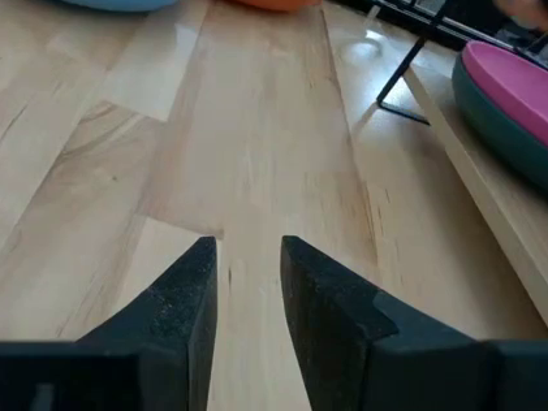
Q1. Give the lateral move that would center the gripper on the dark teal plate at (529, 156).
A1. Approximately 6.7 in right.

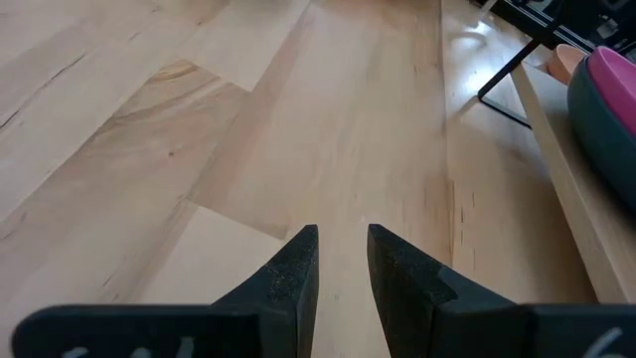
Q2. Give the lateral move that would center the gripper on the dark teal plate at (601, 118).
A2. Approximately 5.8 in right.

